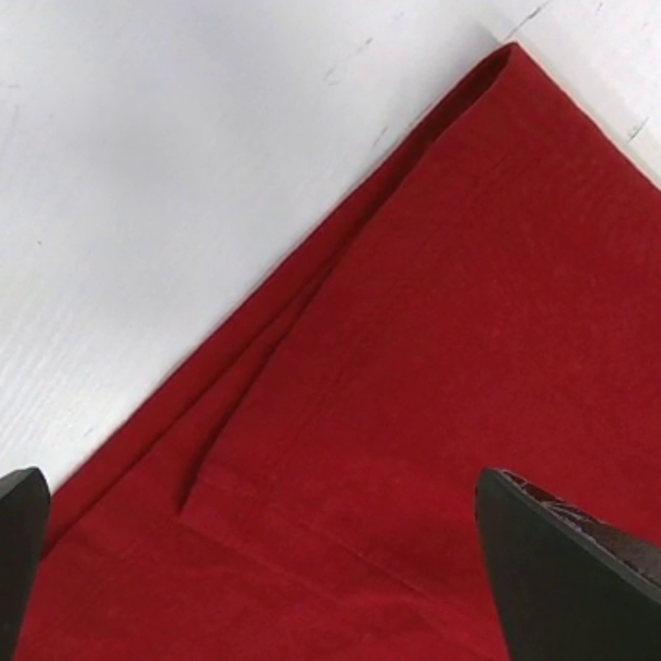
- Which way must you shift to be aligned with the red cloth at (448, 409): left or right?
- I'd say right.
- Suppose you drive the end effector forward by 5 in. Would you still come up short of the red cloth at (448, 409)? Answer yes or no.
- No.
